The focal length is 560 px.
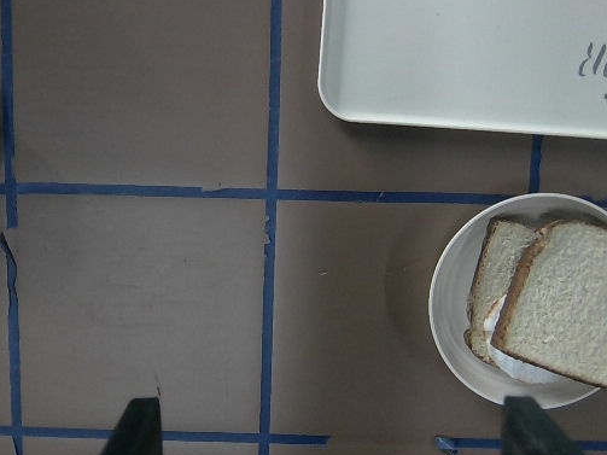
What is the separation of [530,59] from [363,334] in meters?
0.29

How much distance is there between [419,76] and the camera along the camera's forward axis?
1.639 feet

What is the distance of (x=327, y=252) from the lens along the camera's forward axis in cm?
52.2

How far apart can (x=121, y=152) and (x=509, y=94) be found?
354mm

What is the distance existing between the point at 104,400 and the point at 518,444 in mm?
478

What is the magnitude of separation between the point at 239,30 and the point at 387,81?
0.14 m

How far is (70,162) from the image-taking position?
0.50 metres

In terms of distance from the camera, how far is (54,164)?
1.649 feet

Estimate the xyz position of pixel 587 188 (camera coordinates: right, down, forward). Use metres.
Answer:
(0.261, -0.036, 0.525)

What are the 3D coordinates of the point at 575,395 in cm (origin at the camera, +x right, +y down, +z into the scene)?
(25.0, 15.4, 52.9)

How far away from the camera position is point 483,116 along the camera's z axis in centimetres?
50.7

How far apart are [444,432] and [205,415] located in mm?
231

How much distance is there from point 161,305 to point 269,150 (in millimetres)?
178

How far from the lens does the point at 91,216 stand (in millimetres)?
510

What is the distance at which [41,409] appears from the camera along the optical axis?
0.53 meters

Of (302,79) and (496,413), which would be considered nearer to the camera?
(302,79)

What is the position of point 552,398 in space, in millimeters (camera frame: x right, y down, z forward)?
(228, 157, 527)

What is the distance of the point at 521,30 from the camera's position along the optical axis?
1.634ft

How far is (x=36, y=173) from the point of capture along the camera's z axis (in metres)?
0.50

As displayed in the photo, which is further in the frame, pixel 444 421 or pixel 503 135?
pixel 444 421

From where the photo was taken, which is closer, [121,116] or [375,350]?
[121,116]
